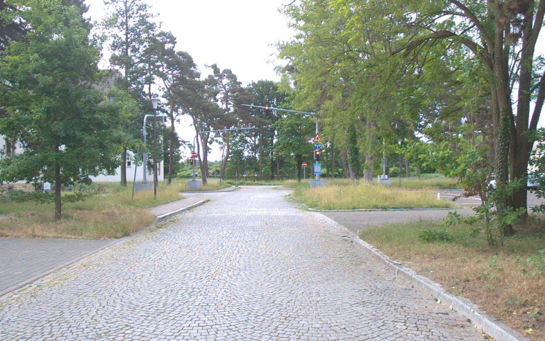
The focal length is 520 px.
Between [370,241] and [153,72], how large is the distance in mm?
49714

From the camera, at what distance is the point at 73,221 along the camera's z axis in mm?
16639

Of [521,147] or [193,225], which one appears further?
[193,225]

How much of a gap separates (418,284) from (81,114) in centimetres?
1308

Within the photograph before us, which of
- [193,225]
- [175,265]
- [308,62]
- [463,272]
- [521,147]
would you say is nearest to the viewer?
[463,272]

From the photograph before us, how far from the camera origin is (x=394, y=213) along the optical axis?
20.9 meters

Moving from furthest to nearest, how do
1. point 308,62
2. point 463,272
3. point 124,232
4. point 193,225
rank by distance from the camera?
point 193,225
point 124,232
point 308,62
point 463,272

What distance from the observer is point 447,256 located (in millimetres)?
8908

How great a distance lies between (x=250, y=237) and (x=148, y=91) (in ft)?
173

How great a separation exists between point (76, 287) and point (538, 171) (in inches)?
369

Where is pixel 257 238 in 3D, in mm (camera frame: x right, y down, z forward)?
(-384, 1641, 13167)

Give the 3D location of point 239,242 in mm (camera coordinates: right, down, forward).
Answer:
(-789, 1634, 12400)

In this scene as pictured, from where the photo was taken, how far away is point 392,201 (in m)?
24.8

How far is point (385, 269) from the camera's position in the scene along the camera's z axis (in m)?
9.18

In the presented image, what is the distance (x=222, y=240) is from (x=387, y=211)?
12.9 metres

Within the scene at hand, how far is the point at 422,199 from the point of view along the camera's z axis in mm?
24976

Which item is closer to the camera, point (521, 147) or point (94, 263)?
point (94, 263)

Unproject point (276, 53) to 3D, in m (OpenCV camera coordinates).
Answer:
(0.11, -3.07, 14.36)

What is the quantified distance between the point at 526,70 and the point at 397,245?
210 inches

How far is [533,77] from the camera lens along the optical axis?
13.4 meters

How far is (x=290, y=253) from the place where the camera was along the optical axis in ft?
34.9

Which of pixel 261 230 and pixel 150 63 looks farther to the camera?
pixel 150 63

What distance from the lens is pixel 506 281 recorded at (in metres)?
6.26
